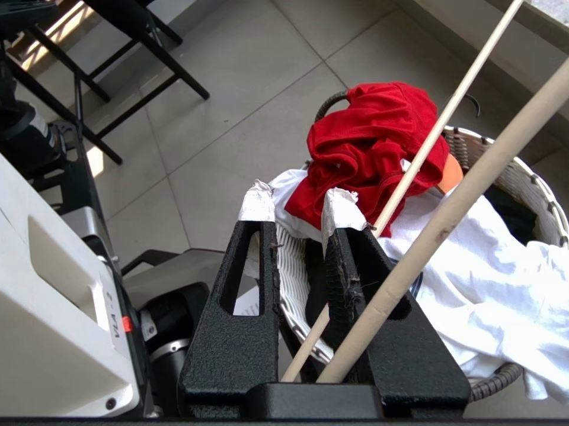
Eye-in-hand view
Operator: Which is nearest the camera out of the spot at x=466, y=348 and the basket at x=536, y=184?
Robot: The spot at x=466, y=348.
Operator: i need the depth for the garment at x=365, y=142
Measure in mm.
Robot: ~490 mm.
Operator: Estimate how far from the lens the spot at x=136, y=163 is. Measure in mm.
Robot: ~1364 mm.
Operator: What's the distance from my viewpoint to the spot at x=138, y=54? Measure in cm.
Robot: ~162.3 cm.
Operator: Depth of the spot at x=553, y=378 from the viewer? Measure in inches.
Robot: ~14.4 in.
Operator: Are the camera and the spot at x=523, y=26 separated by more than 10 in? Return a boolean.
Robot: True
